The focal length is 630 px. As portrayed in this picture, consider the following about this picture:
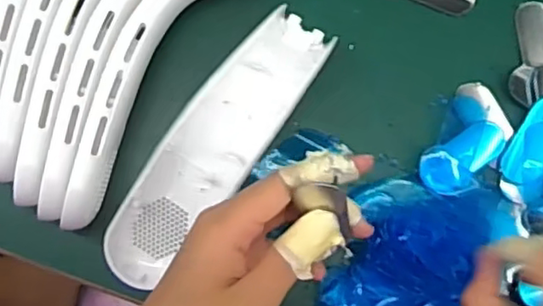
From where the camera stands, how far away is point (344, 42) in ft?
1.383

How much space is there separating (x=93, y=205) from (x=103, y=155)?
0.031 metres

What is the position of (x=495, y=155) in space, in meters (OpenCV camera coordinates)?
(0.140, 0.002, 0.412)

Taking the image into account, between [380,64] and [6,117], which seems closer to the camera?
[6,117]

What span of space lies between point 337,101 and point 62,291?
28.4 centimetres

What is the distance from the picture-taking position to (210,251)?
0.290 meters

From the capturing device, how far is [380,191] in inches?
16.34

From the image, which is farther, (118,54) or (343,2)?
(343,2)

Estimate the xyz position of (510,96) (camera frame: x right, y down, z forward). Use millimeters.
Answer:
(151, -36, 417)

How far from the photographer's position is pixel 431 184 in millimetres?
406

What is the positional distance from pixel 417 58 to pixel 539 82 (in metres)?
0.076

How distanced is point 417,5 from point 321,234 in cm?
20.0

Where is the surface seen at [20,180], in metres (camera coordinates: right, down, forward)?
(-0.145, 0.016, 0.354)

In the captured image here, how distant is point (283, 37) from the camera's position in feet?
1.313

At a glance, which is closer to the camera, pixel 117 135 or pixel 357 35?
pixel 117 135

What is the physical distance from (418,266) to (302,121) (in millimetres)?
115

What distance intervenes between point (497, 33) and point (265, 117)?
0.166 m

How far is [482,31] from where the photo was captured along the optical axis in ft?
1.392

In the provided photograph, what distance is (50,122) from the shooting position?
35.7cm

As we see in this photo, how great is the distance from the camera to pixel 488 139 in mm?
409

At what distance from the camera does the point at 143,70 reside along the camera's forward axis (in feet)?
1.278
